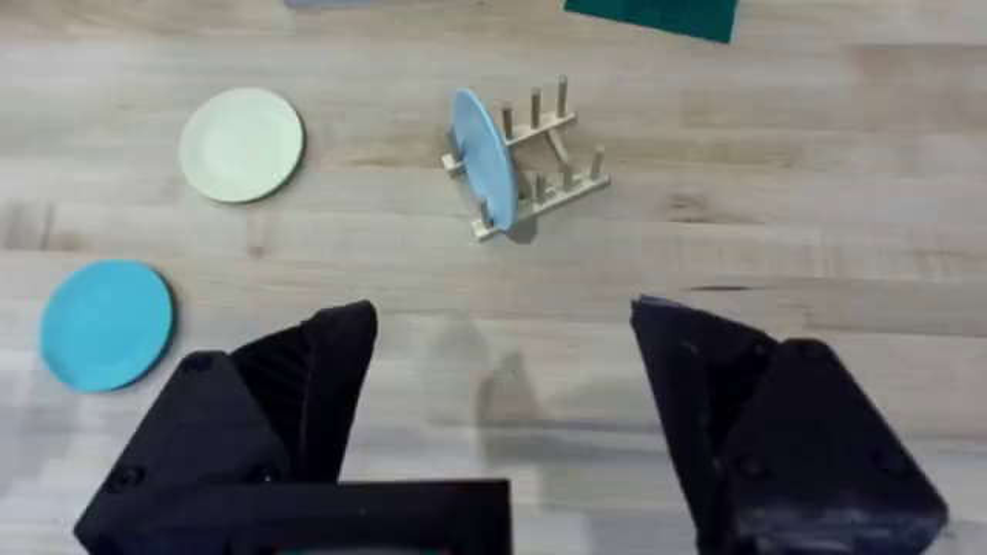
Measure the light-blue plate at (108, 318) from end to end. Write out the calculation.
Actual size ≈ 11.8 cm
Opposite edges: (40, 326), (171, 326)
Size in pixels = 171 − 40 = 131 px
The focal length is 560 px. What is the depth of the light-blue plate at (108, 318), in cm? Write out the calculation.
Distance from the camera = focal length × actual size ÷ size in pixels = 560 × 11.8 ÷ 131 = 50.4 cm
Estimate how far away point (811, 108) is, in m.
0.514
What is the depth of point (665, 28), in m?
0.538
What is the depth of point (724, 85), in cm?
52.3
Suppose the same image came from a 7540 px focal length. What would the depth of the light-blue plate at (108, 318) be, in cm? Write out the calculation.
Distance from the camera = focal length × actual size ÷ size in pixels = 7540 × 11.8 ÷ 131 = 679.2 cm
